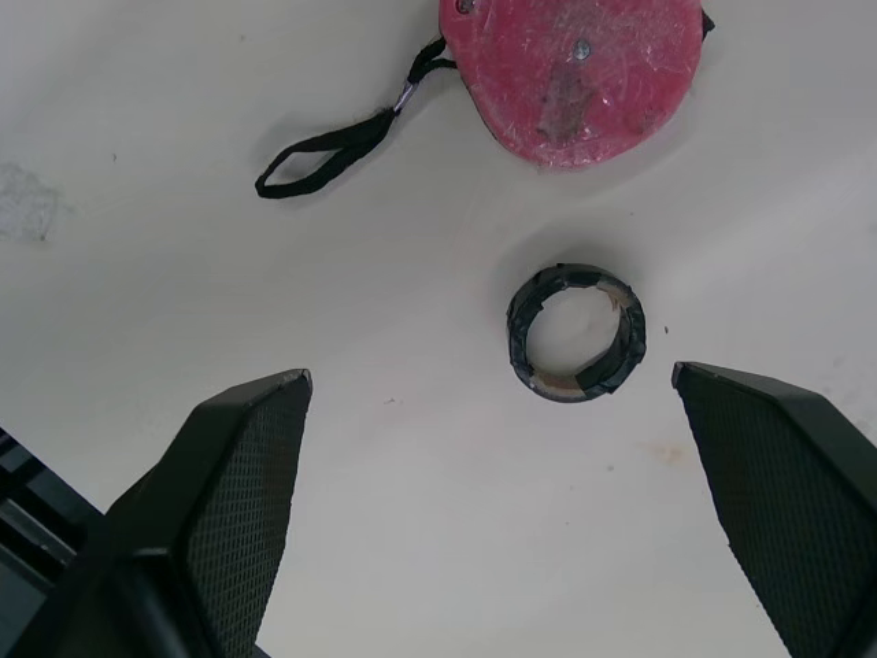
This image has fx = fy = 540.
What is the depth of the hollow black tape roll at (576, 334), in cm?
17.3
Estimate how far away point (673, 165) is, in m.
0.160
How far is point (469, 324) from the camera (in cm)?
18.0
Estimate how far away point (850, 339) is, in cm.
18.1
